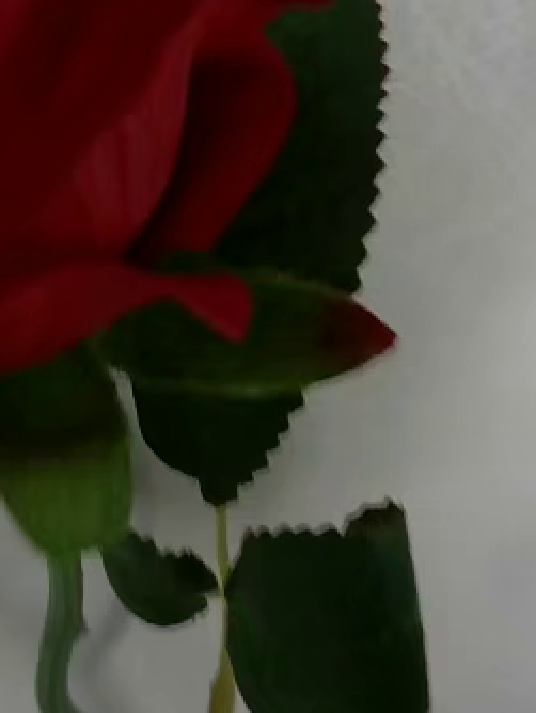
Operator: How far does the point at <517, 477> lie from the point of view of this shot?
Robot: 0.162 meters
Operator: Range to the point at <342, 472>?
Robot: 0.151 meters
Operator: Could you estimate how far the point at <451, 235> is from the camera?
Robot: 0.134 meters
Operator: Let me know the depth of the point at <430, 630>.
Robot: 0.175 meters
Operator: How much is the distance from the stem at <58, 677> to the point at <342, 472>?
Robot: 0.063 meters
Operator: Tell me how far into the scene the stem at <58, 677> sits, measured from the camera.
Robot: 0.157 meters
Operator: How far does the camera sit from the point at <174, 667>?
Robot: 0.163 meters
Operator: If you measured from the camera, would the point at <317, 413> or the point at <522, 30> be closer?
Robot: The point at <522, 30>
